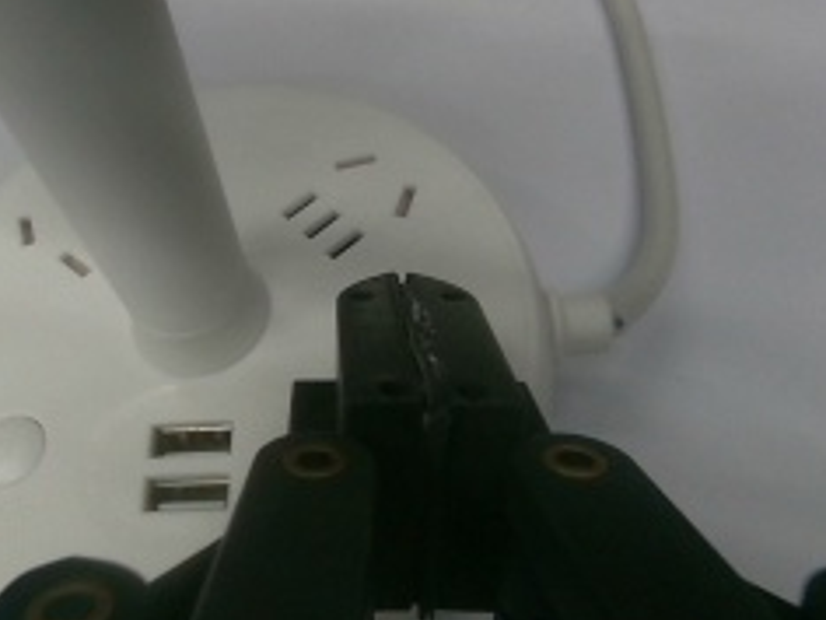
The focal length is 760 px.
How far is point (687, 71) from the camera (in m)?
0.193
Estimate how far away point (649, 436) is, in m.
0.146
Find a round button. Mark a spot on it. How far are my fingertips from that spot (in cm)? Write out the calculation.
Where the fingertips would meet: at (384, 345), depth ≈ 11.2 cm
Round button: at (15, 453), depth ≈ 12.5 cm
Forward = object depth − fingertip depth = 12.5 − 11.2 = 1.3 cm
Right of the fingertips ≈ -5.9 cm
Down from the fingertips ≈ 1.9 cm
Distance = √(forward² + right² + down²) = √(1.3² + (-5.9)² + 1.9²) = 6.3 cm
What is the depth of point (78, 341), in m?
0.134
